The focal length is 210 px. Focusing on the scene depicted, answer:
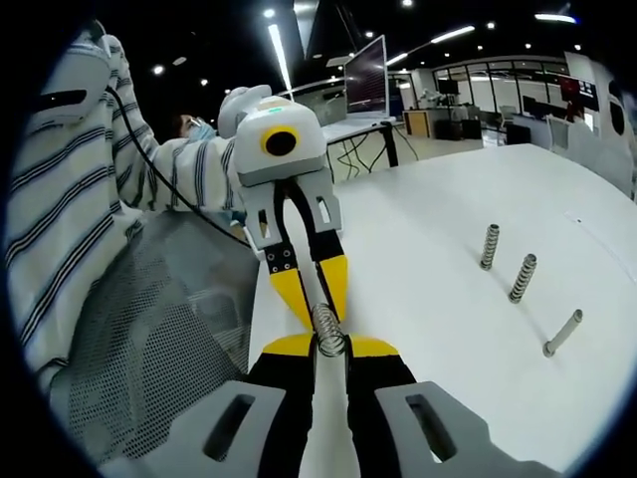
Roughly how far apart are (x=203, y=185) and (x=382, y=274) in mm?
269

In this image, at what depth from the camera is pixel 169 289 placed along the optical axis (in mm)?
201

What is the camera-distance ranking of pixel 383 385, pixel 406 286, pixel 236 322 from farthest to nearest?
pixel 236 322 → pixel 406 286 → pixel 383 385

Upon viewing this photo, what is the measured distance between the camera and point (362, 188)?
1.634ft

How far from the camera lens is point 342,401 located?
0.140 m

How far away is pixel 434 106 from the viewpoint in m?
4.040

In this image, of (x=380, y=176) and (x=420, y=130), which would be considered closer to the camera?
(x=380, y=176)

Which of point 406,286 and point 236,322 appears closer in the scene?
point 406,286

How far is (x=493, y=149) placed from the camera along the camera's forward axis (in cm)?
56.3

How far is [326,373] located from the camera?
0.546 feet

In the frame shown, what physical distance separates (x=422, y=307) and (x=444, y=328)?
0.035 m

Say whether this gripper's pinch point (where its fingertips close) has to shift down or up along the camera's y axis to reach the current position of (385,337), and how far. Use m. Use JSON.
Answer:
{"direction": "down", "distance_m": 0.028}

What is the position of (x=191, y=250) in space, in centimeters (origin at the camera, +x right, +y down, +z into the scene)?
(-19.9, 1.0, 26.2)

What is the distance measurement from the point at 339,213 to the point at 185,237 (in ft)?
0.792

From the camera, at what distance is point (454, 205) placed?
0.331 m

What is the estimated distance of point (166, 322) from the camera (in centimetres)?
17.2

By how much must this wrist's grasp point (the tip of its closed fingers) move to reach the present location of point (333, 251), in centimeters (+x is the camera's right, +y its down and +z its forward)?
(0.1, -5.6, 3.1)

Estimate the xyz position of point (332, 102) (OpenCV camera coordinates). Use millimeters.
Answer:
(156, -4166, 5217)

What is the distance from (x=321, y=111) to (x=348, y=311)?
645.8cm

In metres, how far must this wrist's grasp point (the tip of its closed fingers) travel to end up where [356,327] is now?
0.084

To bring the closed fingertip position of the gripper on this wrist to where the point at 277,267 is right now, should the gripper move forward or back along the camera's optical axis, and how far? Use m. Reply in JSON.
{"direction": "forward", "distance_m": 0.023}

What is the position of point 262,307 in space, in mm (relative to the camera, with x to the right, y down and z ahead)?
(-86, 84, 259)

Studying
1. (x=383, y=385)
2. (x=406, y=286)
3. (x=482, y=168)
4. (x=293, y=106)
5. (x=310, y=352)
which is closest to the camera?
(x=383, y=385)

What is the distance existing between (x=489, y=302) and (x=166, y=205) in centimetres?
44.6

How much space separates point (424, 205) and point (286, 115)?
31.5 cm

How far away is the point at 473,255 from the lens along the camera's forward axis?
22.7 cm

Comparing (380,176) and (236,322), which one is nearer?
(236,322)
